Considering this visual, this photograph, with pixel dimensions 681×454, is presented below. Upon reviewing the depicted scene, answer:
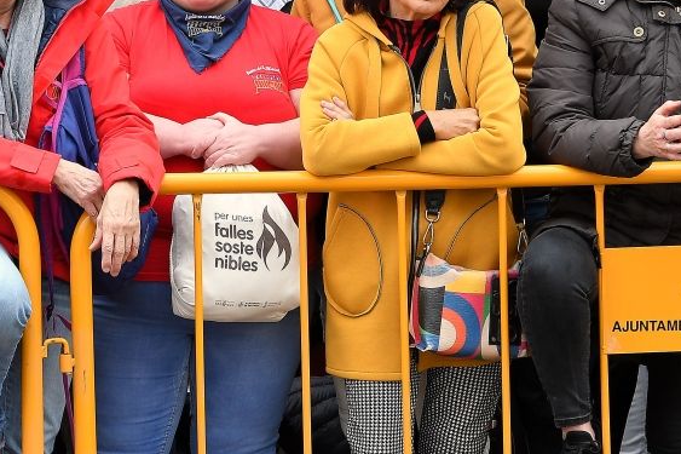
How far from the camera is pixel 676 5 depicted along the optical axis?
11.6 meters

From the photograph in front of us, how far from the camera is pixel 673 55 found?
11.5 m

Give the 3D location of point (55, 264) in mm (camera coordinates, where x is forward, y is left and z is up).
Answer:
(11398, 738, -97)

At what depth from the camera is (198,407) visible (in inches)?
439

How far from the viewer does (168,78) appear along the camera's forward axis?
11.6 meters

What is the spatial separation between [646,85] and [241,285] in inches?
47.6

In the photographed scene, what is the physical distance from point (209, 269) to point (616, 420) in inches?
74.9

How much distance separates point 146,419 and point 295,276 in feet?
2.01

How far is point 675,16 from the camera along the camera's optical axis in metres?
11.6

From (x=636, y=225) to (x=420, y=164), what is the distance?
2.40 ft

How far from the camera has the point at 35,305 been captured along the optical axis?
428 inches

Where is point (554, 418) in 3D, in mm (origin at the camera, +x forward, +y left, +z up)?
(11313, -546, -488)

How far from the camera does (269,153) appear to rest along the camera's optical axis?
37.7 ft

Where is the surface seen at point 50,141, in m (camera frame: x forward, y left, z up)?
(11.19, 0.74, 0.22)

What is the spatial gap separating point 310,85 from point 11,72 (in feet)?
2.51

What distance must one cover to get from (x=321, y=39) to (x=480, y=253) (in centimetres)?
70

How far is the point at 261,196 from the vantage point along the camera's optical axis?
36.7 ft

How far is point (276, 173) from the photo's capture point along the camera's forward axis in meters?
11.0
